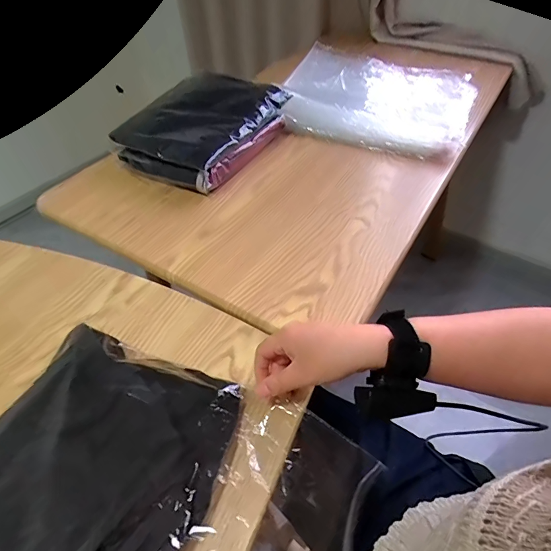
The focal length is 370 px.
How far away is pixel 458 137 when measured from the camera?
2.281 ft

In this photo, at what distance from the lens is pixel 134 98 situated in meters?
2.11

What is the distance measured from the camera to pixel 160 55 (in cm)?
161.2

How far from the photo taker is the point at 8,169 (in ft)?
5.53

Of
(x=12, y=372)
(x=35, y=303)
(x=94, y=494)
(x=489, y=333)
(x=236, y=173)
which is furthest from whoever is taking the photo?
(x=236, y=173)

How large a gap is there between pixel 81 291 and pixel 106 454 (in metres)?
0.25

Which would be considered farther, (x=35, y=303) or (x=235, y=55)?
(x=235, y=55)

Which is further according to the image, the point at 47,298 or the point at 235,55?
the point at 235,55

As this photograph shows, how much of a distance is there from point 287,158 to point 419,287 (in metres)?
1.08

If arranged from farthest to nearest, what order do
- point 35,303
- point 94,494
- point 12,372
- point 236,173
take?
point 236,173 → point 35,303 → point 12,372 → point 94,494

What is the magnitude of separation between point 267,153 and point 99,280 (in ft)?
1.30

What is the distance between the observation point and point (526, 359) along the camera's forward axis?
344mm

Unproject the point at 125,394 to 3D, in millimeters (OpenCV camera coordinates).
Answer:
(-142, 113, 354)

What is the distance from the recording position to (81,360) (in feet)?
1.21

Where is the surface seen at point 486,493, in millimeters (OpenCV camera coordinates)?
(129, 134, 227)

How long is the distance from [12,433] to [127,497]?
0.397ft

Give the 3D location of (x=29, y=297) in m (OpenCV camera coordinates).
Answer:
(-0.331, 0.030, 0.500)

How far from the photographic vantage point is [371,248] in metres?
0.53

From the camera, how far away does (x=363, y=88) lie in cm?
89.5

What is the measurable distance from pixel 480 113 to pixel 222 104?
585mm

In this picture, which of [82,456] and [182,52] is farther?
[182,52]

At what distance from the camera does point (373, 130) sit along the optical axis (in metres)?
0.72

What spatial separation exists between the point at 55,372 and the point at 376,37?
129.6 centimetres
